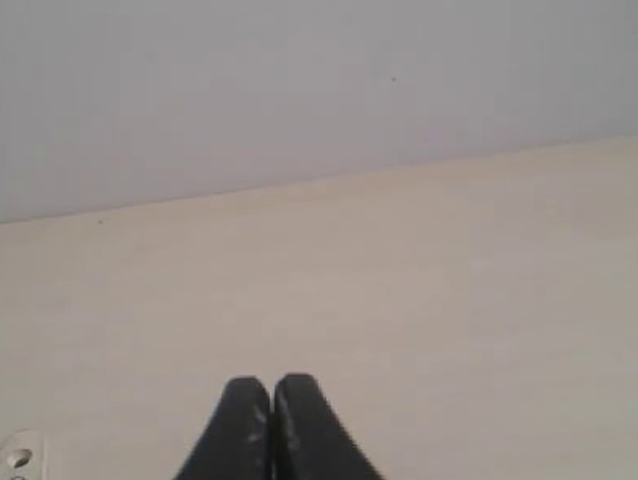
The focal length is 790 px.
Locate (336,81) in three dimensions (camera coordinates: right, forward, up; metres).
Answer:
(0.014, 0.622, 0.124)

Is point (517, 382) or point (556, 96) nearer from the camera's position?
point (517, 382)

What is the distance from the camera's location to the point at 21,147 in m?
0.635

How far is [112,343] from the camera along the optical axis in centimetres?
50.7

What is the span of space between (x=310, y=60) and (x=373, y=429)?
30.6 centimetres

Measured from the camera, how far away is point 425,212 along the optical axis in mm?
606

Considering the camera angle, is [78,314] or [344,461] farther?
[78,314]

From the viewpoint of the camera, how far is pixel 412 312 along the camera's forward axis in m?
0.499

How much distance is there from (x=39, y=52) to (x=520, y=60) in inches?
14.51

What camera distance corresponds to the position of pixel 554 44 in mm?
617

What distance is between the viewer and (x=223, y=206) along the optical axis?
655 millimetres

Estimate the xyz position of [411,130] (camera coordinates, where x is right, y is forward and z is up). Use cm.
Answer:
(7.4, 65.2, 8.9)

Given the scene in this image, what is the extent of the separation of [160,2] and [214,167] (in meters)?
0.144

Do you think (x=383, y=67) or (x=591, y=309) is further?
(x=383, y=67)

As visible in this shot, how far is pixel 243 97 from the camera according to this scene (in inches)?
24.56

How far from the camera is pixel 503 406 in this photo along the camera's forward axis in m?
0.421

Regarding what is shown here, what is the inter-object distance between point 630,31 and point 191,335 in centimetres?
39.7

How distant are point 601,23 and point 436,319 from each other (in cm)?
27.8

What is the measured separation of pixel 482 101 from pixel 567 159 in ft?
0.272

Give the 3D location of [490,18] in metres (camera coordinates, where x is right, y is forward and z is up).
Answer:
(0.127, 0.601, 0.165)

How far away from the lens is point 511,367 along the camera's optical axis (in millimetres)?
447

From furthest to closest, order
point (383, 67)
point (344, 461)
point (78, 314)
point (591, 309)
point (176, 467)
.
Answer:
1. point (383, 67)
2. point (78, 314)
3. point (591, 309)
4. point (176, 467)
5. point (344, 461)

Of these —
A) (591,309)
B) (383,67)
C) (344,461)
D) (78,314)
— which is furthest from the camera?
(383,67)
